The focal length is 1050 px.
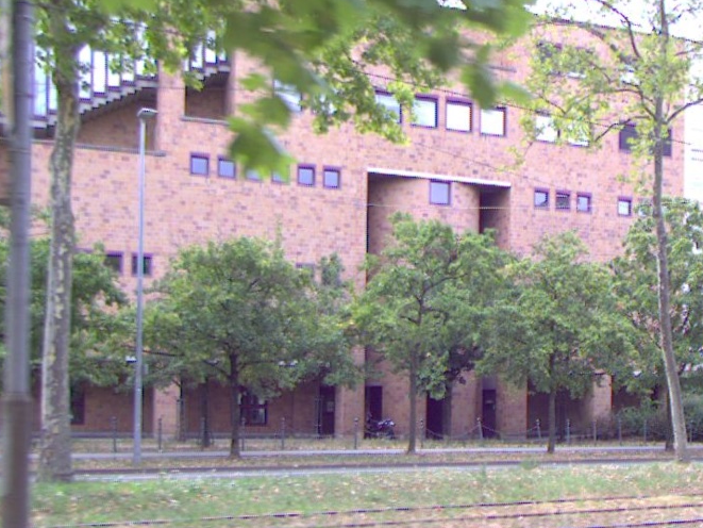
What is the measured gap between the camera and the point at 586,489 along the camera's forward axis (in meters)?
15.6

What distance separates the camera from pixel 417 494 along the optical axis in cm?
1456

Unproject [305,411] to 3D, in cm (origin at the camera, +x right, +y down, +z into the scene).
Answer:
(-220, 697, 5141)

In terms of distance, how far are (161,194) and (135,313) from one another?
20435 mm

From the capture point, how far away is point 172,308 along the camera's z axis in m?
27.4

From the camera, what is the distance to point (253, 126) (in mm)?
4616

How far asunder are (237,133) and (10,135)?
1.99 metres

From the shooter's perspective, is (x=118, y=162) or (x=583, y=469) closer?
(x=583, y=469)

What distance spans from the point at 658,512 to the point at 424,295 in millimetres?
23567

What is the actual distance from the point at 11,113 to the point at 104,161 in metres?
41.9

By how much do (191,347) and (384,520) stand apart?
17.0 metres

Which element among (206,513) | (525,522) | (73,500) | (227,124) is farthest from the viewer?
(73,500)

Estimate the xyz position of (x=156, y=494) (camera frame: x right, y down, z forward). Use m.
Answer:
(-2.53, 2.89, 13.70)

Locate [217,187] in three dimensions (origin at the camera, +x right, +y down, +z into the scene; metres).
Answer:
(-5.84, -3.12, 48.12)

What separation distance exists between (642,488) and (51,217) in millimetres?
9796

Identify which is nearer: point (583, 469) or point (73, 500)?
point (73, 500)

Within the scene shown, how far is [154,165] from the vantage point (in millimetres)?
47505

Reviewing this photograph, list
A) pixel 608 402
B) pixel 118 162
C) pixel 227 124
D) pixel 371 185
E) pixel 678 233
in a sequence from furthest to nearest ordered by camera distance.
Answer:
1. pixel 608 402
2. pixel 371 185
3. pixel 118 162
4. pixel 678 233
5. pixel 227 124

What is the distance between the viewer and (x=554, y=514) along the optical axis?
12130 millimetres

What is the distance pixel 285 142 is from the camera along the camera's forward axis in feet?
15.9

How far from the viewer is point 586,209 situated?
5334 centimetres

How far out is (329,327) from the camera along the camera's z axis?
97.7 ft

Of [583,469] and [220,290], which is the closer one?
[583,469]
